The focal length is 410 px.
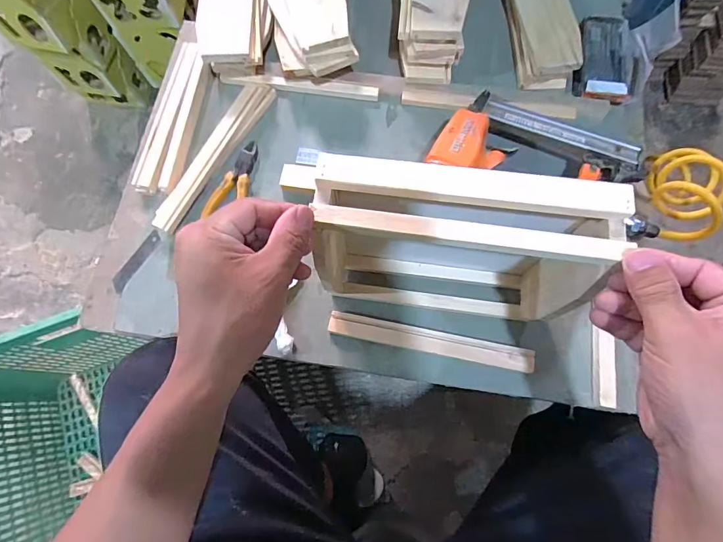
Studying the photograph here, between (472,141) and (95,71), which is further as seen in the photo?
(95,71)

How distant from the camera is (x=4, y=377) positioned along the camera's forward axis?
0.789 meters

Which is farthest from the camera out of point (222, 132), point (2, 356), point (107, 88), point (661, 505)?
point (107, 88)

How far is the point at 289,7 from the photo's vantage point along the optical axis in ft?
1.742

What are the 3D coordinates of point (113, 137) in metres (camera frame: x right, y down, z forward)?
(-0.678, -0.366, 1.123)

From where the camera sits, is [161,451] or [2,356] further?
[2,356]

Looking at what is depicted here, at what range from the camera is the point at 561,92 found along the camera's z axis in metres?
0.555

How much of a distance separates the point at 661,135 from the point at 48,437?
1642 mm

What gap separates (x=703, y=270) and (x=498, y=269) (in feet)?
0.708

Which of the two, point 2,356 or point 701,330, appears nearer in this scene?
point 701,330

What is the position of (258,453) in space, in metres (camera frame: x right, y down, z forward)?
(-0.106, 0.189, 0.420)

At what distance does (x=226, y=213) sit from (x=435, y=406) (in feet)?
2.467

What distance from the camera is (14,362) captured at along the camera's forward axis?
0.733m

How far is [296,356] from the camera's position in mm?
465

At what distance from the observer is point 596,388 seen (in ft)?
1.455

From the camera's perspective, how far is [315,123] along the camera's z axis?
55.7 centimetres

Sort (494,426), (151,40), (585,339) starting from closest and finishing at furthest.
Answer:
(585,339)
(494,426)
(151,40)

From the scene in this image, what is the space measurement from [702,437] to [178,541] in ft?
1.079

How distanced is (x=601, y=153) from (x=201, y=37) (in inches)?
19.91

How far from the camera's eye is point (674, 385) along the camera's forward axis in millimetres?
233

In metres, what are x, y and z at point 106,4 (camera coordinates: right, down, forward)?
(-0.532, -0.558, 0.858)

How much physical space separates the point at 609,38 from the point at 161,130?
2.055 ft

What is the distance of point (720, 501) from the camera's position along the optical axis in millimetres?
220
